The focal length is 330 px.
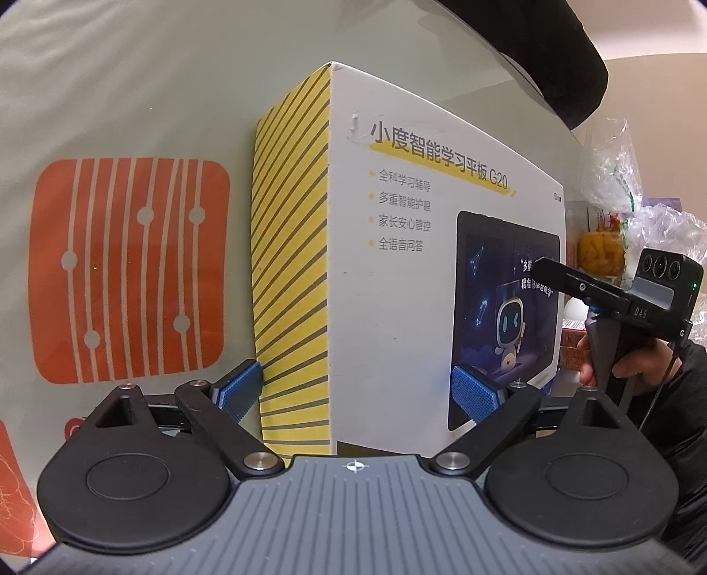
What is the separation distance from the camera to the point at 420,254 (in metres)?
0.12

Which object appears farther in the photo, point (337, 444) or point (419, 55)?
point (419, 55)

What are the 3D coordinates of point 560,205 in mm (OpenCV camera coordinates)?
(167, -65, 228)

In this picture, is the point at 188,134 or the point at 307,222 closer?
the point at 307,222

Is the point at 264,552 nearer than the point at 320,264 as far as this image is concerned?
Yes

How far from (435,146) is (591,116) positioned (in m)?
0.66

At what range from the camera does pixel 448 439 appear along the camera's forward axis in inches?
5.55

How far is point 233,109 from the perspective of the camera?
0.14 meters

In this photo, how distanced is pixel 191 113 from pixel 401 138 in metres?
0.10

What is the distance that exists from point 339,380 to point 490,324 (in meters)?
0.09

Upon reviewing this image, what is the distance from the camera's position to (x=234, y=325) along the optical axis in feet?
0.50

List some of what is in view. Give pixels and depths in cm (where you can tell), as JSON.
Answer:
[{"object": "glass table", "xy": [133, 80]}, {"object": "white tablet box", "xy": [398, 274], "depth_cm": 11.4}, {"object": "orange square", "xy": [128, 270], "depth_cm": 11.9}]

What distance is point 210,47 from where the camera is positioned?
12.8 cm

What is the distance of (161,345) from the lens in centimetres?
13.0

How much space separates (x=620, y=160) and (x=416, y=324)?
0.56 metres

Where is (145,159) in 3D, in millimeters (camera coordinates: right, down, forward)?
(-96, -57, 118)

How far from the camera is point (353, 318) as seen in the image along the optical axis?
103 millimetres

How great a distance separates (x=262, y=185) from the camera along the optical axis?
0.14 meters
